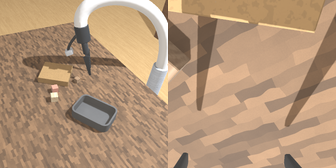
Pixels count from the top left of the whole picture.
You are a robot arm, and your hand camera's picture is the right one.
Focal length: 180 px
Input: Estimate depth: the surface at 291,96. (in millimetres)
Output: About 144 millimetres.
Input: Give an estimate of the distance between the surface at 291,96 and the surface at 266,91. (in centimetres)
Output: About 2.0 centimetres.
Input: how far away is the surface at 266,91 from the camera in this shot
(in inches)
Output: About 5.6 inches.
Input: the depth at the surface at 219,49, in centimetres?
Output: About 12.7 centimetres.
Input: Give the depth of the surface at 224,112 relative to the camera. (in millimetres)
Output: About 152 millimetres.
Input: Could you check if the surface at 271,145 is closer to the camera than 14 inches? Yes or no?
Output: Yes.
